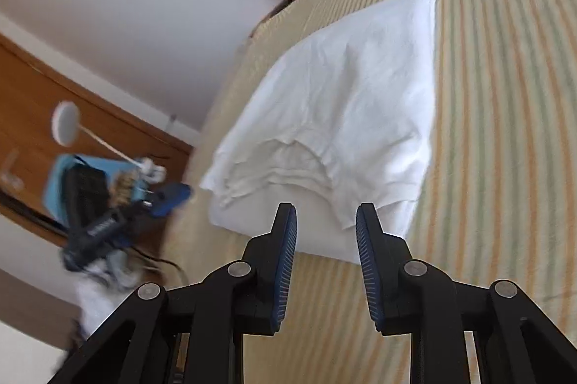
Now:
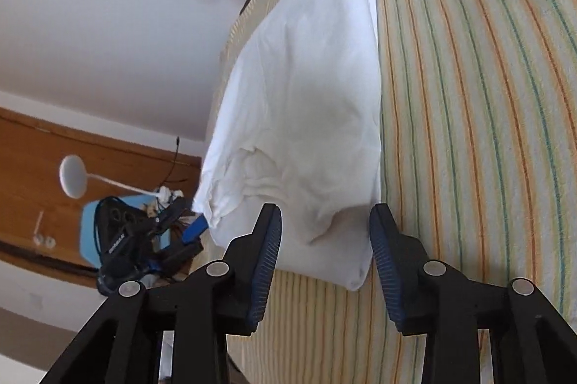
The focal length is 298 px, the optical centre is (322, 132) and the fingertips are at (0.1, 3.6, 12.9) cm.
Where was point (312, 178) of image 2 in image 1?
[364, 176]
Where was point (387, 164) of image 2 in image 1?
[426, 176]
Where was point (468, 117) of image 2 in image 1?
[499, 153]
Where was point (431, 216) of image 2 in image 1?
[459, 220]
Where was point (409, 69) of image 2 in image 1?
[456, 109]
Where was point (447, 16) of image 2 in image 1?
[494, 77]
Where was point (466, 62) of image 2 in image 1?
[503, 114]
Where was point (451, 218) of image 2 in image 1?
[475, 222]
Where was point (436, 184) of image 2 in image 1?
[466, 196]
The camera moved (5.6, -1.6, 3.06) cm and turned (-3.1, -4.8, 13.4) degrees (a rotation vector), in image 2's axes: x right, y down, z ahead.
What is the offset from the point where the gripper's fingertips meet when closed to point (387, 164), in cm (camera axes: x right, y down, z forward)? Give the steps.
Match in image 1: (426, 176)
Lens distortion: too large to triangulate
Estimated depth ~ 15.4 cm
Right of the camera = (x - centre x) * depth / focal length = (387 - 322) * 15.4 / 298 = 3.4 cm
Down from the camera = (y - centre y) * depth / focal length = (164 - 132) * 15.4 / 298 = 1.7 cm
Offset = (right, down, depth) - fingertips = (3.4, 1.7, 15.4) - (0.1, 3.6, 12.9) = (3.3, -1.9, 2.5) cm
Would closing now pinch that exact spot? no
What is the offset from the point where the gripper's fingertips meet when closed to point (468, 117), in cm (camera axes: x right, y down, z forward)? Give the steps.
Match in image 1: (499, 153)
Lens distortion: too large to triangulate
Estimated depth ~ 12.0 cm
Right of the camera ~ 6.5 cm
Down from the camera ~ -0.7 cm
Offset = (right, down, depth) - fingertips = (6.5, -0.7, 12.0) - (0.1, 3.6, 12.9) = (6.4, -4.3, -0.9) cm
Would closing now pinch that exact spot? no
